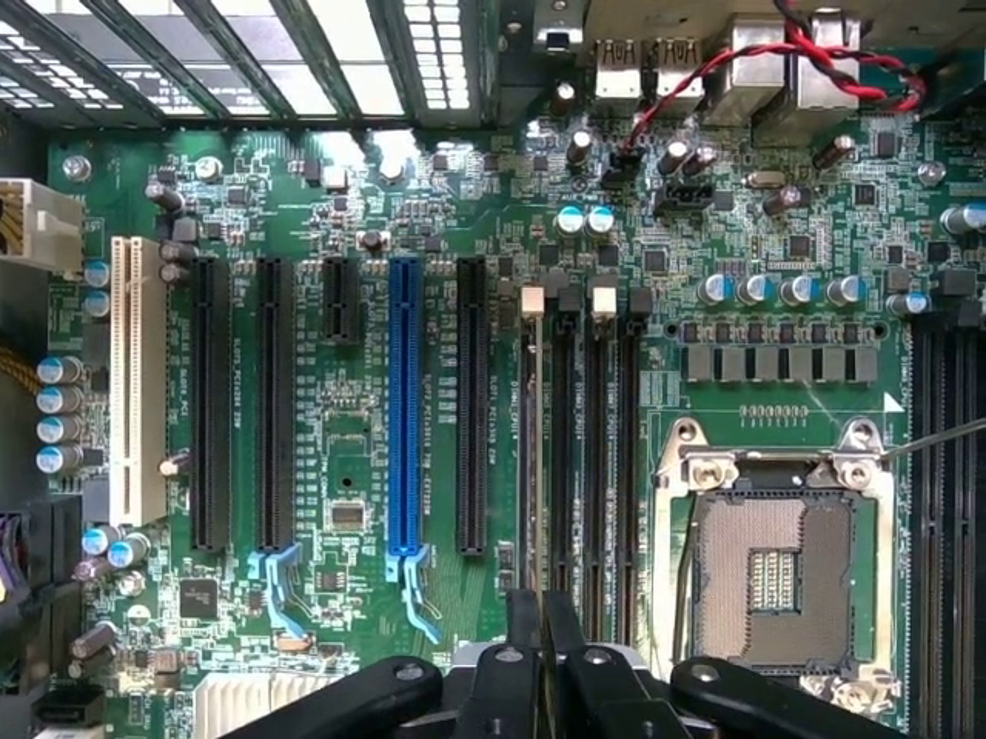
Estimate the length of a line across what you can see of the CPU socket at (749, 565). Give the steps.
Physical span ≈ 7.8 cm
Edges: (652, 565), (894, 565)
Span in the image = 894 - 652 = 242 px
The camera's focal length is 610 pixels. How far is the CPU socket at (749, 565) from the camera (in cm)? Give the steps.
Depth = focal length * physical span / span in the image = 610 * 7.8 / 242 = 19.7 cm
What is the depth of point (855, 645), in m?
0.19
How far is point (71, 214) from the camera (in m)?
0.18
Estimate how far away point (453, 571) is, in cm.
19.3
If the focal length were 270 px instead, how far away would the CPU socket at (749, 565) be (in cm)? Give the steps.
Depth = focal length * physical span / span in the image = 270 * 7.8 / 242 = 8.7 cm
